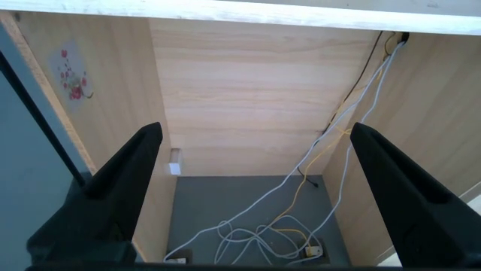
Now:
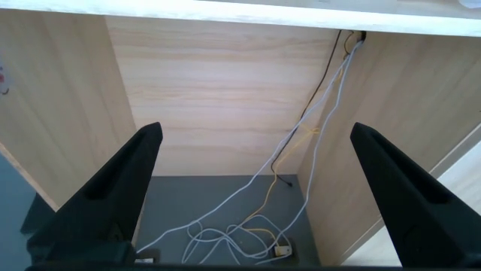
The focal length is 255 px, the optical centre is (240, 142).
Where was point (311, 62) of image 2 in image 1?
[349, 62]
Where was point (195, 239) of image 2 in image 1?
[225, 239]
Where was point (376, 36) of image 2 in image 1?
[421, 37]
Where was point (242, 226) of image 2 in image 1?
[271, 226]
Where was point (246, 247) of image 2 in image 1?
[276, 247]
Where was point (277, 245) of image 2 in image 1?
[309, 245]
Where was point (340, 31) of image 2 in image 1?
[380, 32]
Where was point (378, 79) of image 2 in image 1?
[424, 80]
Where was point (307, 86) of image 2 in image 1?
[341, 87]
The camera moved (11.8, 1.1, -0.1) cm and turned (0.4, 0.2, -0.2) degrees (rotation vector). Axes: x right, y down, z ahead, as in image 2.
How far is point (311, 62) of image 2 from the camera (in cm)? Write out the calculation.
Same point in image 1: (349, 62)
Lens distortion: small
With the camera's turn undone = (349, 62) rotated by (-0.4, -0.2, 0.2) degrees = (348, 64)
Shift in x = 348 - 311 = 37 px
Pixels from centre = 348 - 240 = 108 px
Depth = (focal length * move right - pixels from centre * move ahead) / shift = (255 * 11.8 - 108 * (-0.1)) / 37 = (3009 - (-10.8)) / 37 = 3019.8 / 37 = 81.6 cm
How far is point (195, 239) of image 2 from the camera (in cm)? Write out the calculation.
Same point in image 1: (225, 239)
Lens distortion: small
With the camera's turn undone = (225, 239) rotated by (-0.4, -0.2, 0.2) degrees = (224, 241)
Shift in x = 224 - 195 = 29 px
Pixels from centre = 224 - 240 = -16 px
Depth = (focal length * move right - pixels from centre * move ahead) / shift = (255 * 11.8 - (-16) * (-0.1)) / 29 = (3009 - 1.6) / 29 = 3007.4 / 29 = 103.7 cm
